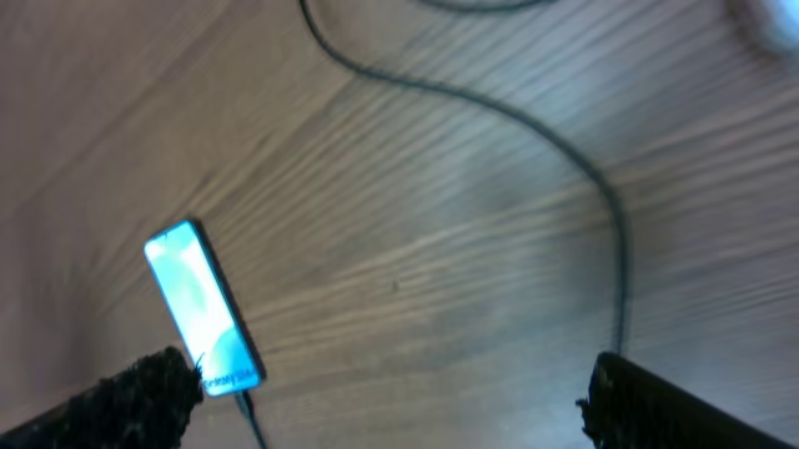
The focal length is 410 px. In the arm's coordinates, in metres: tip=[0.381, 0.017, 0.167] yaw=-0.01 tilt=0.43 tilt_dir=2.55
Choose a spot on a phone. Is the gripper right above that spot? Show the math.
Phone: at (179, 255)
Spot straight below the gripper: (497, 228)
Offset right in the image ≈ -0.273 m
Offset up in the image ≈ -0.046 m
Image right, in the arm's axes = (cos(yaw), sin(yaw)) = (cos(-0.01), sin(-0.01)) = (1.000, -0.010)
Image up, in the arm's axes = (-sin(yaw), cos(yaw)) = (0.010, 1.000)
Move = offset right · image right + offset up · image up = -0.273 · (1.000, -0.010) + (-0.046) · (0.010, 1.000) = (-0.273, -0.043) m
Goal = tip + move = (0.381, 0.017) + (-0.273, -0.043) = (0.108, -0.026) m
Distance to move = √((-0.273)² + (-0.043)²) = 0.276 m
Lined up (within 0.02 m)? 0.276 ≥ 0.02, so no
